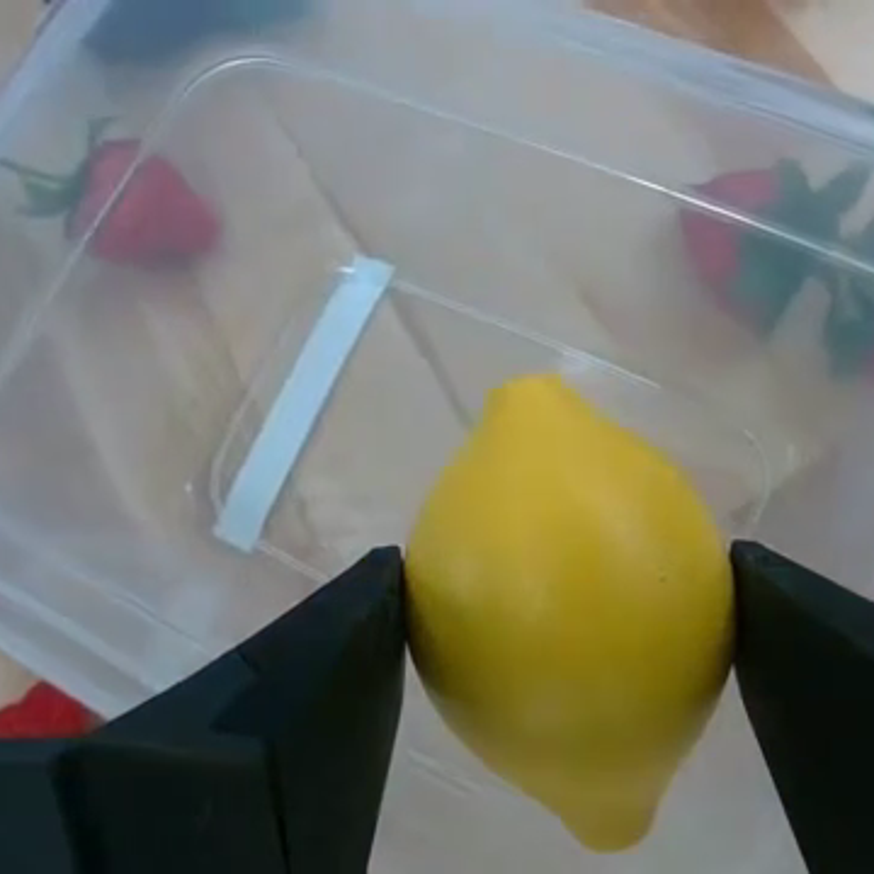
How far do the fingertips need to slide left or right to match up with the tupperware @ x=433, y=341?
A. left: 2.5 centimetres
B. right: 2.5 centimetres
A. left: 2.5 centimetres
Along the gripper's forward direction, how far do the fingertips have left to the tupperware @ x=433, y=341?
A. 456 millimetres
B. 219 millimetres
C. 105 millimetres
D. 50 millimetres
C. 105 millimetres
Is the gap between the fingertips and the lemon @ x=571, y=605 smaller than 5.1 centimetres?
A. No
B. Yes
B. Yes
